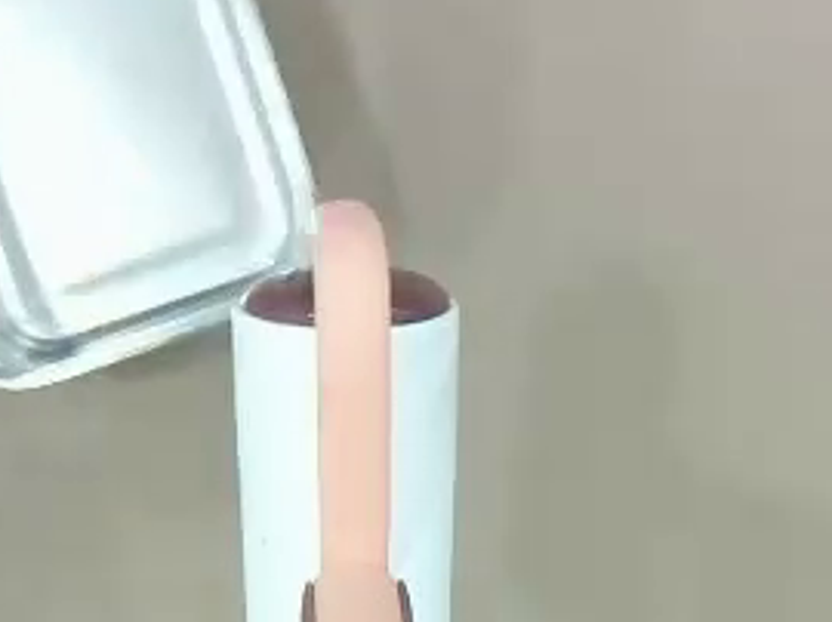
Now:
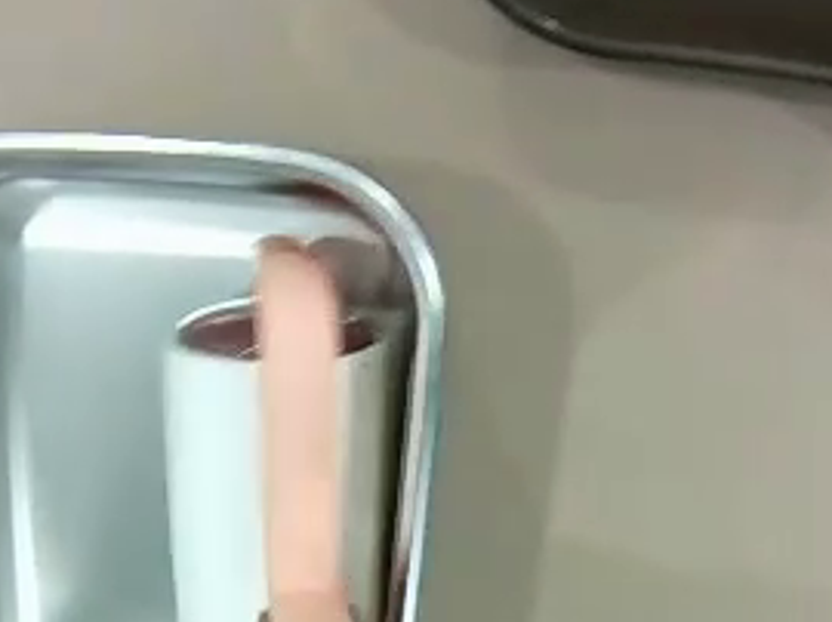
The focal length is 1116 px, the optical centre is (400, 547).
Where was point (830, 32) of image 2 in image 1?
out of view
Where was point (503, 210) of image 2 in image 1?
out of view
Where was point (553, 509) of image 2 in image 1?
out of view
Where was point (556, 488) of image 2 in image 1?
out of view
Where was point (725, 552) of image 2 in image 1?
out of view
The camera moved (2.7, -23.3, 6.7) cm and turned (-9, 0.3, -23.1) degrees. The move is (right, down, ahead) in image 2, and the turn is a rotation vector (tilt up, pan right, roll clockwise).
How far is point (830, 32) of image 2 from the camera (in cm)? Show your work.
Same point in image 1: out of view, so can't triangulate
Depth ≈ 19.1 cm
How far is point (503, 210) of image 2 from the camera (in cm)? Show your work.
Same point in image 1: out of view, so can't triangulate
Depth ≈ 23.0 cm
